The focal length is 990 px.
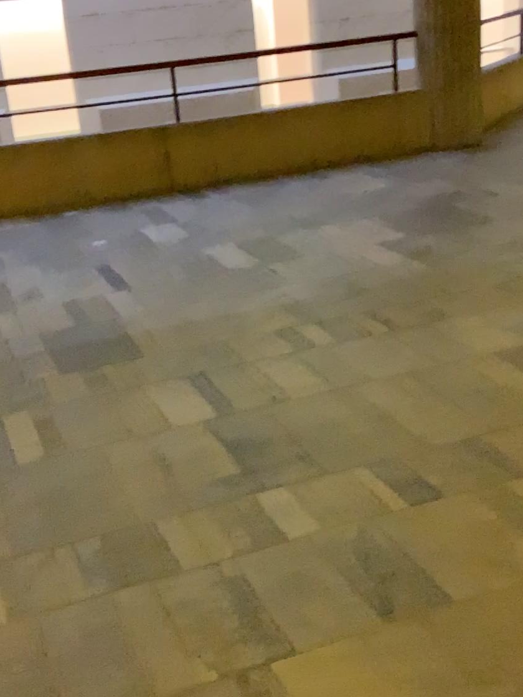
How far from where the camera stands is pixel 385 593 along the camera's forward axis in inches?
94.8

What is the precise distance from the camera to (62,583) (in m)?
2.57

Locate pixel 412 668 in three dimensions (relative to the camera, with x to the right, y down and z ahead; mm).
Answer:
(327, 691, 2128)

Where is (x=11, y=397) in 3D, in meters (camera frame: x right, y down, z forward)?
(-0.98, 0.19, 3.86)

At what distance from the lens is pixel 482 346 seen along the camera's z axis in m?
3.96

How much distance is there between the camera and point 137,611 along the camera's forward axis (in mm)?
2419

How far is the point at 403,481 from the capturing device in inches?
116

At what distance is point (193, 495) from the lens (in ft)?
9.75

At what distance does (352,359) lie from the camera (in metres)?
3.93

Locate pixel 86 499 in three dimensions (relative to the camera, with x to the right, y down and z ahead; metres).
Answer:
(-0.53, 0.46, 3.00)

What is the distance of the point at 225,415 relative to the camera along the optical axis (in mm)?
3507

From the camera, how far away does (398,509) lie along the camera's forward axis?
2782 mm
